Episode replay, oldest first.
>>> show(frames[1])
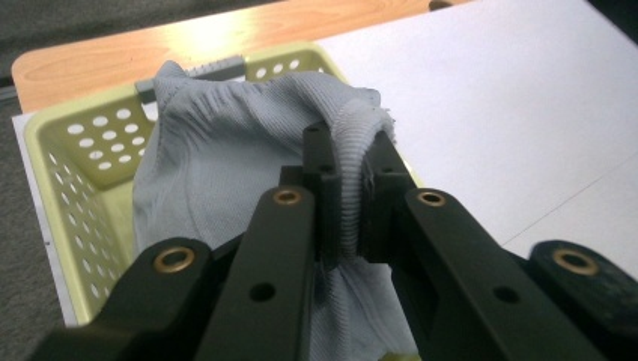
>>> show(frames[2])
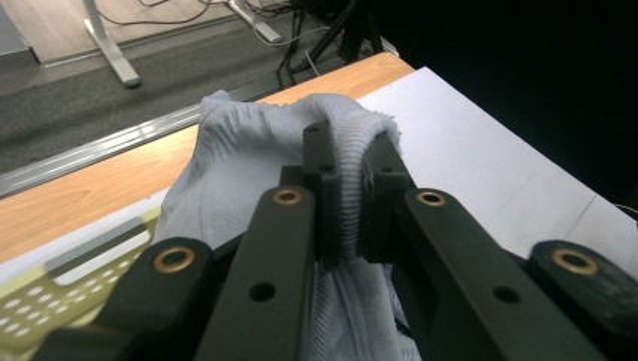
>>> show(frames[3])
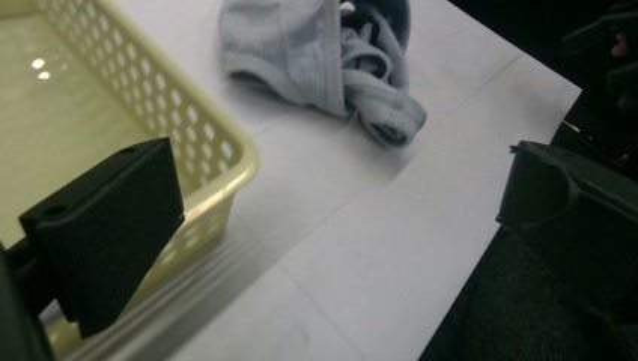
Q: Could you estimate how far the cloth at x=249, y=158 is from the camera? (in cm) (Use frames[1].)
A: 13.4 cm
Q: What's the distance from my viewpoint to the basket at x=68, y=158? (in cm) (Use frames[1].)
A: 23.1 cm
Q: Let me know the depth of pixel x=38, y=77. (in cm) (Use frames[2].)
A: 138.5 cm
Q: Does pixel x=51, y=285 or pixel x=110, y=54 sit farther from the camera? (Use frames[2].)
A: pixel x=110, y=54
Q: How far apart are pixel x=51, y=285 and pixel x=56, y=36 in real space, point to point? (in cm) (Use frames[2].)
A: 180.6 cm
